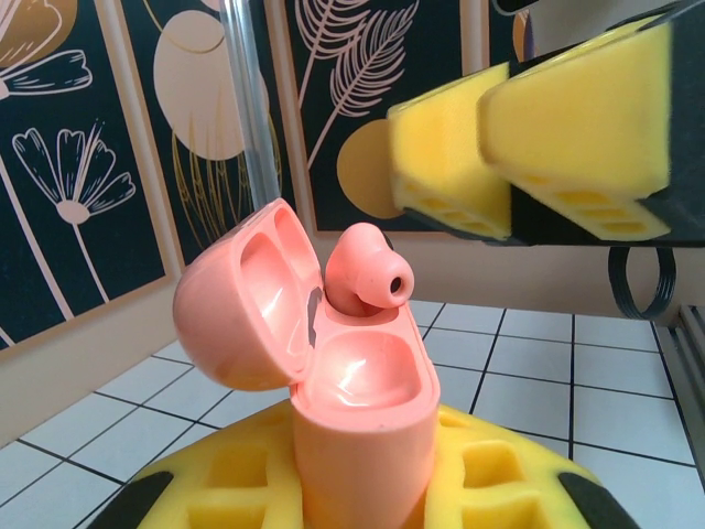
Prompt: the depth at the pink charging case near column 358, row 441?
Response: The camera is separated from the pink charging case near column 358, row 441 by 2.2in.

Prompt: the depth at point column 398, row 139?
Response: The camera is separated from point column 398, row 139 by 4.5in.

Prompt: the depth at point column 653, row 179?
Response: The camera is separated from point column 653, row 179 by 3.4in.

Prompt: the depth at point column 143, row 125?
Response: The camera is separated from point column 143, row 125 by 26.2in.

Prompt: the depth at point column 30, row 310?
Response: The camera is separated from point column 30, row 310 by 21.0in.

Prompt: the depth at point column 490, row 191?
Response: The camera is separated from point column 490, row 191 by 5.6in.

